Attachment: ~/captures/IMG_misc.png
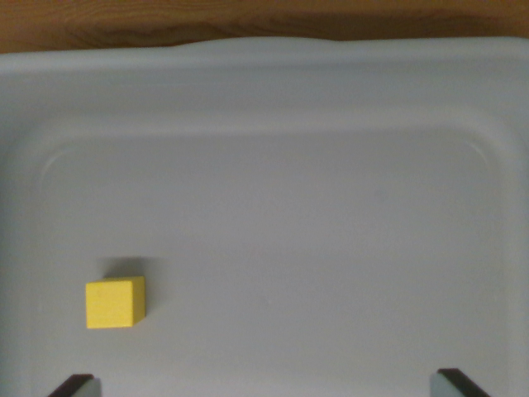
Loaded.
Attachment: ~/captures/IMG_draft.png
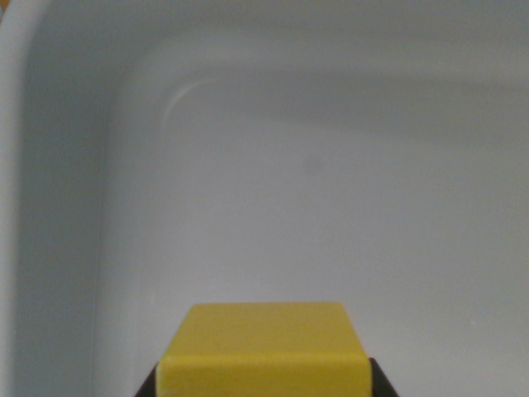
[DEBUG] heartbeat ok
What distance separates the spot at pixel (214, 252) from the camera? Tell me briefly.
Approximately 14.5 in.
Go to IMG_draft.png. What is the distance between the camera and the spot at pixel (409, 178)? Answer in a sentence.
Its depth is about 14.3 in.
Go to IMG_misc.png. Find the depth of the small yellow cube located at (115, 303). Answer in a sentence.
I'd estimate 18.8 in.
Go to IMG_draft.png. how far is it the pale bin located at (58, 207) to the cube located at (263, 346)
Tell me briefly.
9.6 in or so.
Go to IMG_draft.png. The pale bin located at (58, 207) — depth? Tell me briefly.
Estimated at 12.4 in.
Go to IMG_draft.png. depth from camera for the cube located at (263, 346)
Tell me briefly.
Somewhere near 4.4 in.
